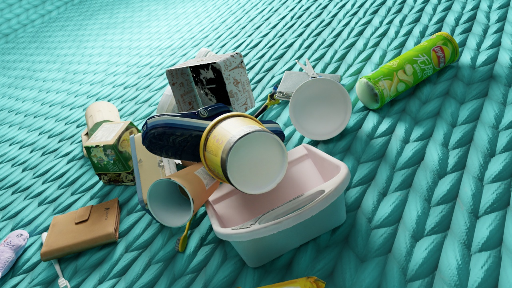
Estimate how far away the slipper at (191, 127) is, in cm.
65.8
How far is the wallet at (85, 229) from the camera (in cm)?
68.4
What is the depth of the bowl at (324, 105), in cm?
72.0
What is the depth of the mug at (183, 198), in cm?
59.5
